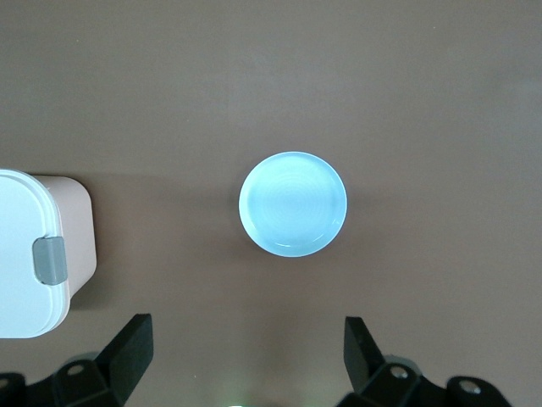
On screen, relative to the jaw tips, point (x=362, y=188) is higher.
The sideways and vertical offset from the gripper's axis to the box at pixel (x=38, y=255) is 295 millimeters left and 37 millimeters down.
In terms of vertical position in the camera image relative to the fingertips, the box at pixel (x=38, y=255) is further up.
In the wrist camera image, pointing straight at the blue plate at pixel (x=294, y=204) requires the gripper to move up.
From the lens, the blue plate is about 579 millimeters away.
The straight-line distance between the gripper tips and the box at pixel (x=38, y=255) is 398 millimeters.
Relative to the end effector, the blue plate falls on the right.
